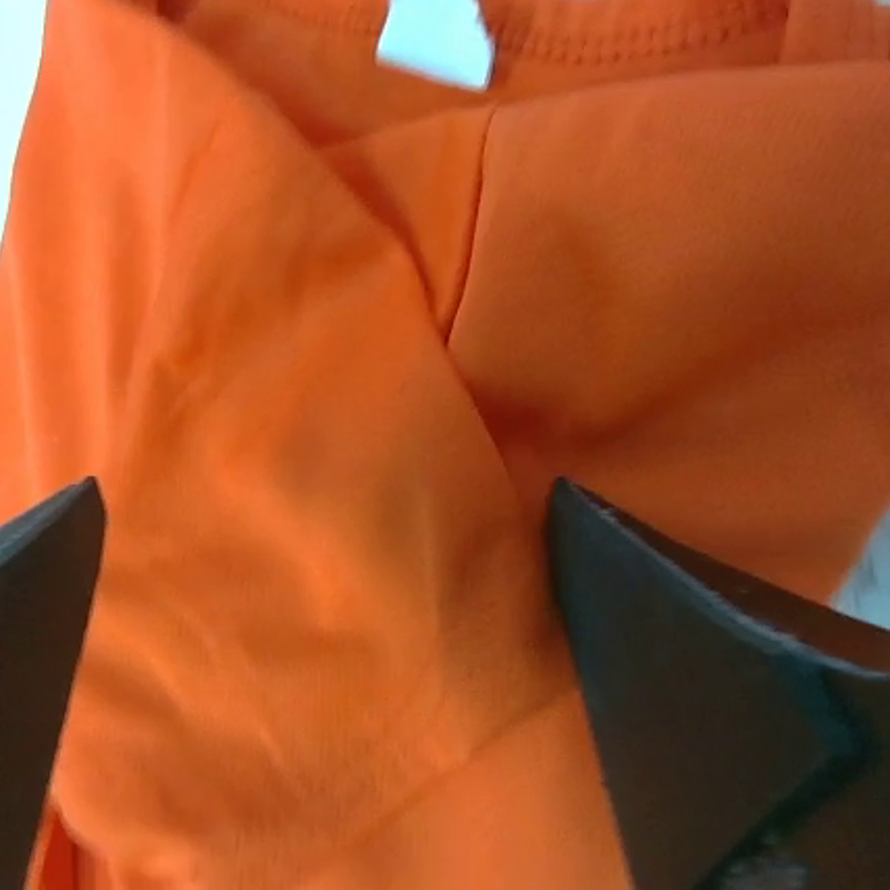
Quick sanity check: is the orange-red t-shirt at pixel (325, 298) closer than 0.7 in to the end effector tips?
No.
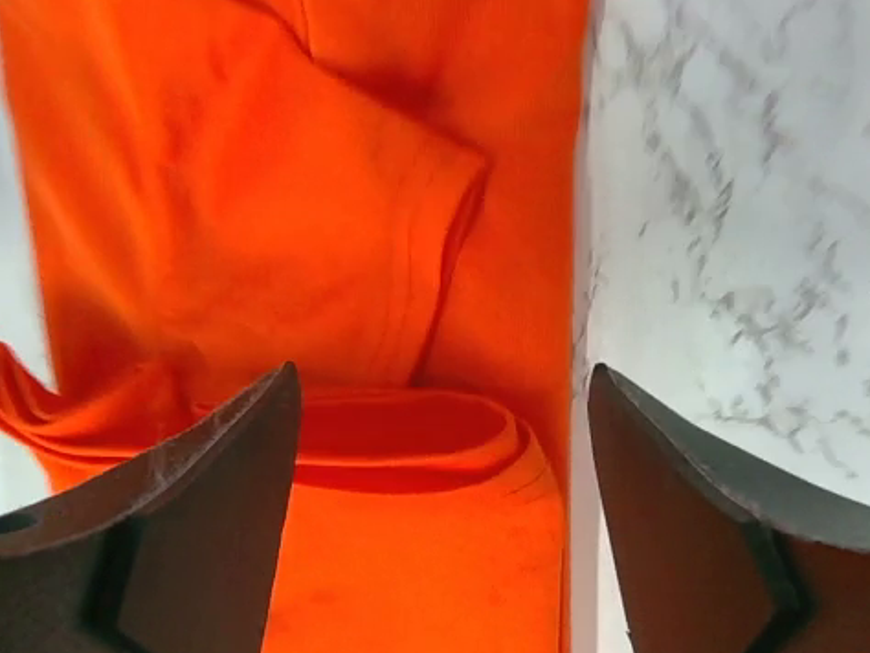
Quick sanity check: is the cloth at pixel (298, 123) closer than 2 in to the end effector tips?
No.
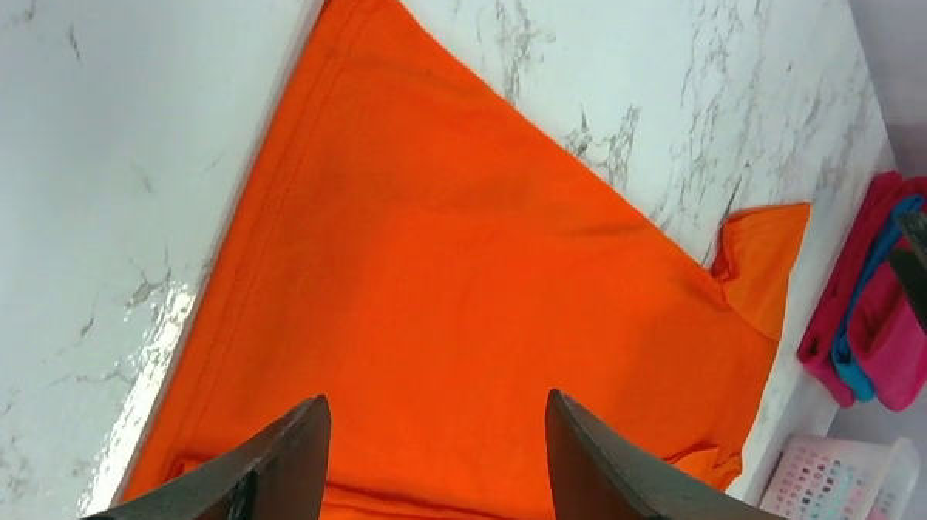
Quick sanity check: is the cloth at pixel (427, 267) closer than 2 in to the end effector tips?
No.
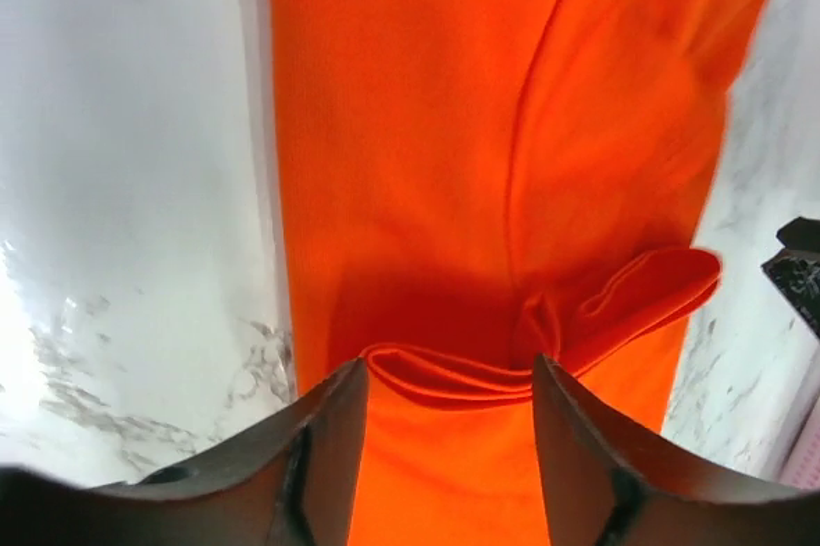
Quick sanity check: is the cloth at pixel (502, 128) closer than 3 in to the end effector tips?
No.
